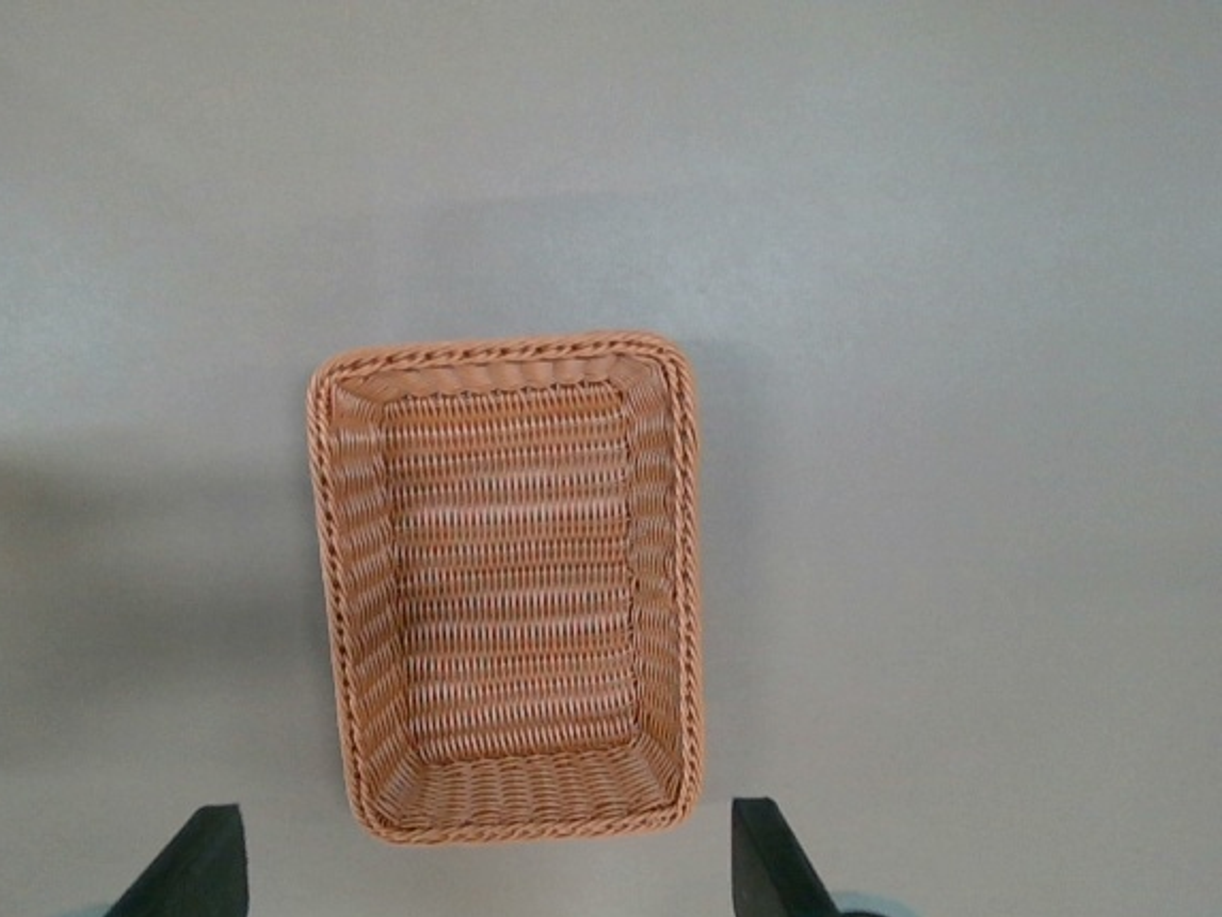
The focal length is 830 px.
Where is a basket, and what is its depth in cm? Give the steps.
Position in the image: (504, 480)
Opposite edges: (496, 341), (528, 837)
Span in the image = √((528 - 496)² + (837 - 341)²) = 497 px
Physical span ≈ 33.9 cm
Depth = focal length · physical span / span in the image = 830 · 33.9 / 497 = 56.6 cm
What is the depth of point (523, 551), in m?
0.59
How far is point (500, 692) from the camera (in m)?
0.61
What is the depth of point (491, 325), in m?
0.57
